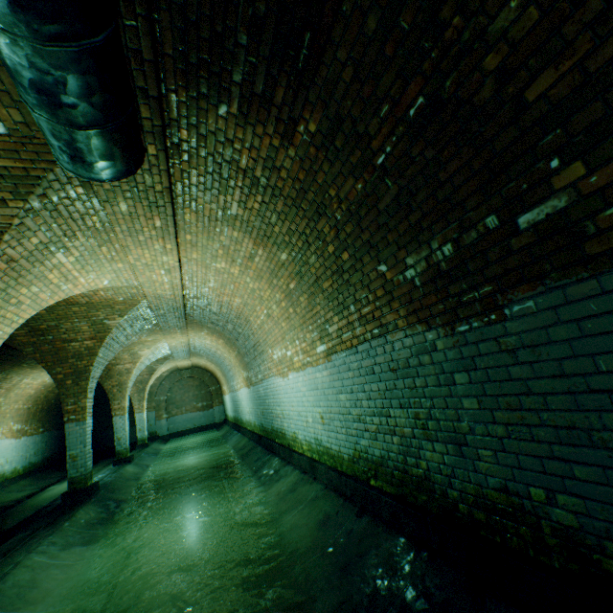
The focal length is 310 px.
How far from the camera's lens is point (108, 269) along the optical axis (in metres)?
5.58

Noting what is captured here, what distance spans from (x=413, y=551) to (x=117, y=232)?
528 cm

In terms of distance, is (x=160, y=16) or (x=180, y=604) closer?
(x=160, y=16)

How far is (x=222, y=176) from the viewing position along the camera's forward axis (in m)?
3.73

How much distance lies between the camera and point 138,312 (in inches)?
324

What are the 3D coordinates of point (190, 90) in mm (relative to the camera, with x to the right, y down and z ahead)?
(-1053, -1954, 2773)

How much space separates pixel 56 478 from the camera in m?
14.5

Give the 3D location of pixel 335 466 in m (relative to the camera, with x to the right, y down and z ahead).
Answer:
(0.45, 2.48, 4.74)

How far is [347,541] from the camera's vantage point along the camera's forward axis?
3.39 m

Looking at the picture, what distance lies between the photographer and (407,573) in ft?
8.48

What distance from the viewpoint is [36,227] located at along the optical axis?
12.4ft

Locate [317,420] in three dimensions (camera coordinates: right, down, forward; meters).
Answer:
(0.19, 1.95, 5.23)

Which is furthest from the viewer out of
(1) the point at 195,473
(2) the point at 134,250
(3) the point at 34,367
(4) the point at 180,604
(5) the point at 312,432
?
(3) the point at 34,367

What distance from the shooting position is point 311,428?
554 centimetres

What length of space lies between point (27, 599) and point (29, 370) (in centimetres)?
1171

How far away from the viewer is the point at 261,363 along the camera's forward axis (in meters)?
8.69

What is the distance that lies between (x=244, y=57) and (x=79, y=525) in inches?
314

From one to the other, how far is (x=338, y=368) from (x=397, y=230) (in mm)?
2209

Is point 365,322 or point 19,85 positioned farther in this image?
point 365,322

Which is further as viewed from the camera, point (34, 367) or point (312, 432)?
point (34, 367)

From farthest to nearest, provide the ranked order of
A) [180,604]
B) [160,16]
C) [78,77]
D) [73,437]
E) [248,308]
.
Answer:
1. [73,437]
2. [248,308]
3. [180,604]
4. [160,16]
5. [78,77]

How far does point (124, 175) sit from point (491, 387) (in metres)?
3.15

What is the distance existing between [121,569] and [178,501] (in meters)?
3.07
